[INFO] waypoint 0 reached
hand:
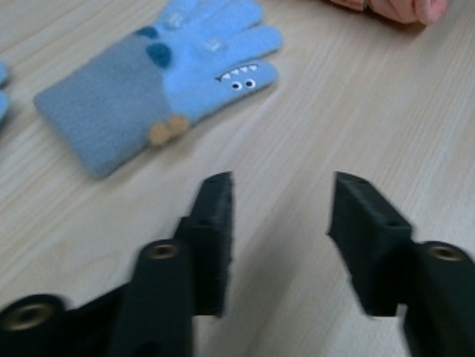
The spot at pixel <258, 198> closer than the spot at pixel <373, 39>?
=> yes
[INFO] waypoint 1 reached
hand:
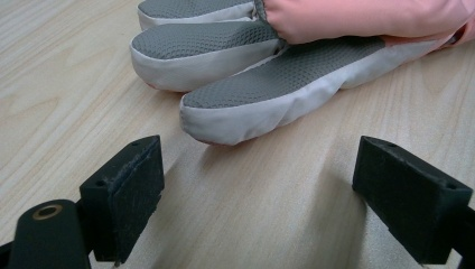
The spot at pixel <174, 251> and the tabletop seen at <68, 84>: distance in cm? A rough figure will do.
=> 10
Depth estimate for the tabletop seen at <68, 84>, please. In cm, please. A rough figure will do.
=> 13
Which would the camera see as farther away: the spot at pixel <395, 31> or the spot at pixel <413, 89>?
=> spot at pixel <413, 89>
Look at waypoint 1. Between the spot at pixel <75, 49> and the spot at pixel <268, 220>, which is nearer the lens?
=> spot at pixel <268, 220>
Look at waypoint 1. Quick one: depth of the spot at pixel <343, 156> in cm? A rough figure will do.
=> 11
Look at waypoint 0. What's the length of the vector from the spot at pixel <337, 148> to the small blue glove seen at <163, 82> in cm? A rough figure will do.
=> 9
